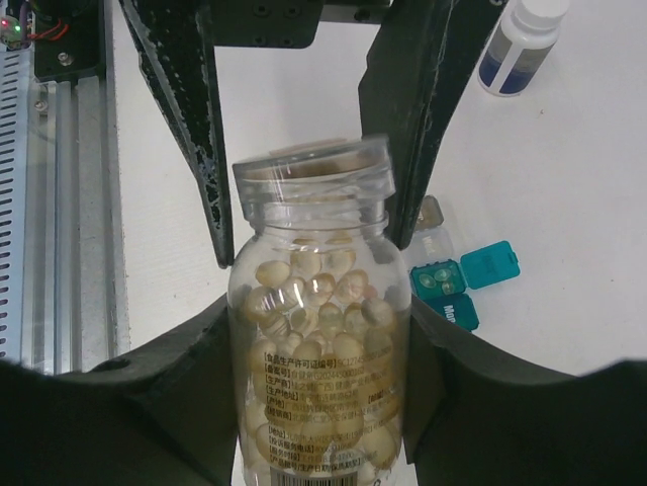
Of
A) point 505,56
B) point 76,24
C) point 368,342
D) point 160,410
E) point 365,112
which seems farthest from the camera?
point 76,24

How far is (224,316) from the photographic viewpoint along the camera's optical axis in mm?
109

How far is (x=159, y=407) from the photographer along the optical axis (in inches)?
2.56

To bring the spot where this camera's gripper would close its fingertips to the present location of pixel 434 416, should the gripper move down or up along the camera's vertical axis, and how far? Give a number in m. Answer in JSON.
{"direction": "down", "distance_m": 0.020}

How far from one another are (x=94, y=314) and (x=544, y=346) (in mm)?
367

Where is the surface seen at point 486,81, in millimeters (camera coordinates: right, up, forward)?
(158, 160, 381)

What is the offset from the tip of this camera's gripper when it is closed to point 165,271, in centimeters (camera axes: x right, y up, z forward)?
(-13.5, -0.5, 18.6)

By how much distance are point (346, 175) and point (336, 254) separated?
18 mm

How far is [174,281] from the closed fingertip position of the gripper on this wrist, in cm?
22.3

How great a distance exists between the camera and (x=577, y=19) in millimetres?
420

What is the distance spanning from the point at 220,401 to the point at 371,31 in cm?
42.1

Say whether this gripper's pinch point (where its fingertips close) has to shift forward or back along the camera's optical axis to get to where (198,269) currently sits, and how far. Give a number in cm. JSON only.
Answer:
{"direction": "forward", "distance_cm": 18.5}

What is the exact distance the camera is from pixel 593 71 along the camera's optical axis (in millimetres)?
397

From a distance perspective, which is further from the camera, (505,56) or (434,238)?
(505,56)

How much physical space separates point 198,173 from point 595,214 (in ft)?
1.200

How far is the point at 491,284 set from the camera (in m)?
0.293

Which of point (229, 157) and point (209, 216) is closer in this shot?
point (209, 216)

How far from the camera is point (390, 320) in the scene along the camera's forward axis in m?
0.096

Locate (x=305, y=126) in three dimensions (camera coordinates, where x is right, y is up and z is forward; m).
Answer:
(-0.019, 0.116, 0.381)

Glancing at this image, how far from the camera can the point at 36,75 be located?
1.317 feet

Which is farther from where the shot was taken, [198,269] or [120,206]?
[120,206]

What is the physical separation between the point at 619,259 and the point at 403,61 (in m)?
0.322

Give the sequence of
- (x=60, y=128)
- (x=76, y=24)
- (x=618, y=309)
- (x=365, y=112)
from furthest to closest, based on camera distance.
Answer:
(x=76, y=24), (x=60, y=128), (x=618, y=309), (x=365, y=112)

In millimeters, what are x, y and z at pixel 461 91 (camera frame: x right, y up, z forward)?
(36, 41, 104)

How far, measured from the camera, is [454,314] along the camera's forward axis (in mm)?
294

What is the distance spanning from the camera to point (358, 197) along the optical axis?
87 mm
